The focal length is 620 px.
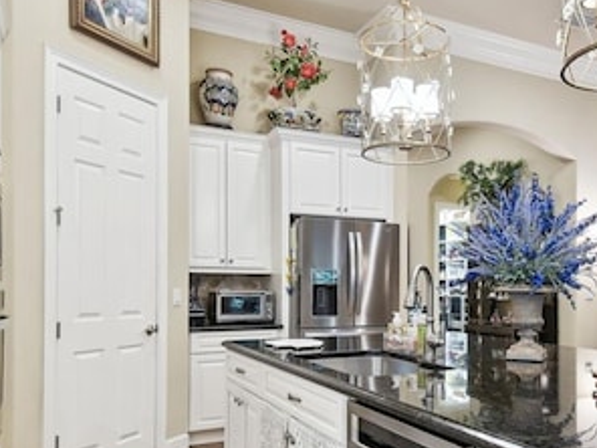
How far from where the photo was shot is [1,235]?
338 cm

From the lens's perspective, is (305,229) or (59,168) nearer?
(59,168)

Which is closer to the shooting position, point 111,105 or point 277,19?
point 111,105

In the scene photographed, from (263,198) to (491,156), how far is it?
12.5ft

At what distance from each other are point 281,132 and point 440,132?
1.82 m

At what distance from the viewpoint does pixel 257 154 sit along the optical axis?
5.30m

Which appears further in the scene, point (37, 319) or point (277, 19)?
point (277, 19)

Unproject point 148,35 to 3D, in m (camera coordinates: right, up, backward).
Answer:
(-0.94, 1.22, -4.38)

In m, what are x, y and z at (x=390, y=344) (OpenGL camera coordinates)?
(0.43, -0.55, -2.81)

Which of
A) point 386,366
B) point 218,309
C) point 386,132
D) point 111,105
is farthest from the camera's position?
point 218,309

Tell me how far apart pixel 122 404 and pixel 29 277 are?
3.26ft

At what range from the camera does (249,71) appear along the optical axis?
5511mm

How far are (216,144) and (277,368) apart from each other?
116 inches

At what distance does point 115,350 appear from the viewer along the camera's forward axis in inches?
157

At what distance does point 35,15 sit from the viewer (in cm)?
367

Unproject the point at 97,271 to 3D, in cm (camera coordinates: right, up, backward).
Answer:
(-115, -29, -392)

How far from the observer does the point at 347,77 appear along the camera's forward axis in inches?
229

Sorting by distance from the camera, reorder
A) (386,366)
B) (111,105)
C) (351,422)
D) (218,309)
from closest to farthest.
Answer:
(351,422) < (386,366) < (111,105) < (218,309)

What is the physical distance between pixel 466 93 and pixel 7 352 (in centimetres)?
431

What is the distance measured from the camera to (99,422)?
3833 millimetres

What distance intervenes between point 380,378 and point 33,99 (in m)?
2.59

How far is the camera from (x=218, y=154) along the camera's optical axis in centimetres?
517

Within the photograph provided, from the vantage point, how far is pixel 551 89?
6150 millimetres
